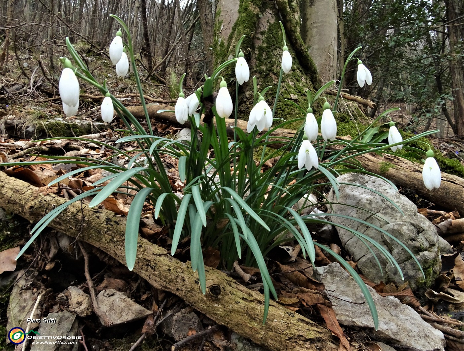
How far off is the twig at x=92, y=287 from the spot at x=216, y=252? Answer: Approximately 10.0 cm.
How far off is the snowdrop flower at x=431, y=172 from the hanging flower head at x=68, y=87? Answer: Approximately 24.4 cm.
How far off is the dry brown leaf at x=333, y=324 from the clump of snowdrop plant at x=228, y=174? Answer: Approximately 13.6 cm.
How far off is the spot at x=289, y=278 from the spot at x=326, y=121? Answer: Approximately 13.7 cm.
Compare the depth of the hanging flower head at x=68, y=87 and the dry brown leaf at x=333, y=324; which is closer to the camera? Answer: The hanging flower head.
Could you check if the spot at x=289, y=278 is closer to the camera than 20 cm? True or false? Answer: False.
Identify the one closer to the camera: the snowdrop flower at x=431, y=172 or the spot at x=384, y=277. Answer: The snowdrop flower at x=431, y=172.
